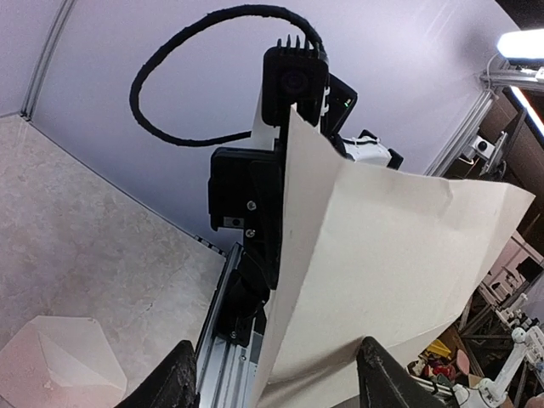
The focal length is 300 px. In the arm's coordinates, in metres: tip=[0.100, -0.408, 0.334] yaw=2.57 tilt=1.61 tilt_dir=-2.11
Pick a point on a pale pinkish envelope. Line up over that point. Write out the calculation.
Pale pinkish envelope: pixel (59, 363)
Where the gripper would land: (276, 353)
Offset right in the image ≈ -0.115 m
Offset up in the image ≈ 0.109 m, ignoring height (the point only appears below the landing spot because of the viewpoint)
Image right, in the arm's axes = (cos(yaw), sin(yaw)) = (cos(2.57), sin(2.57)) = (-0.841, 0.541)
Image up, in the arm's axes = (-sin(yaw), cos(yaw)) = (-0.541, -0.841)
Move = offset right × image right + offset up × image up = -0.115 × (-0.841, 0.541) + 0.109 × (-0.541, -0.841) = (0.038, -0.154) m
New position = tip + move = (0.100, -0.408) + (0.038, -0.154) = (0.138, -0.562) m
Distance to move = √(0.038² + (-0.154)²) = 0.159 m
Lined up before moving (within 0.02 m)? 0.159 ≥ 0.02, so no
